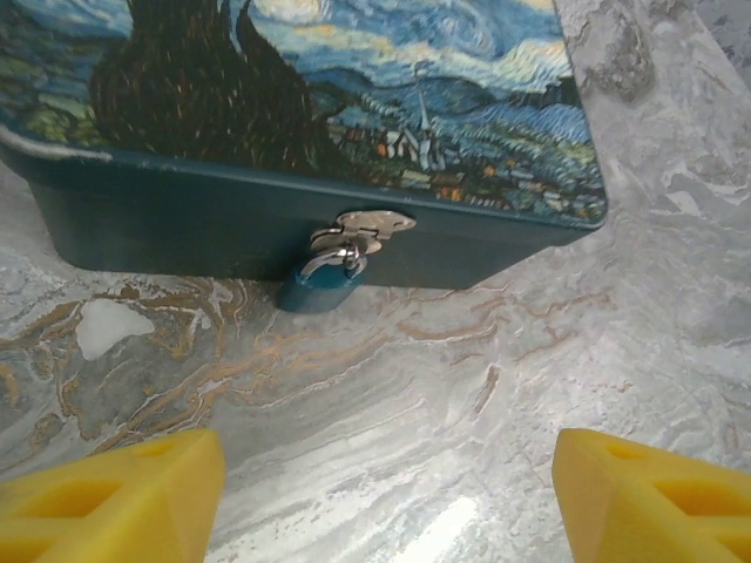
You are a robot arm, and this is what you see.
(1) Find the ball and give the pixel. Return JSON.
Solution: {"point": null}
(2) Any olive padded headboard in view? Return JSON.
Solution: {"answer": false}
(3) Point to the padlock. Return JSON.
Solution: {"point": [317, 285]}
(4) The metal hasp @ (x=372, y=223): still ahead of the fingertips after they advance 90mm in the direction they face? Return JSON.
Solution: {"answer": false}
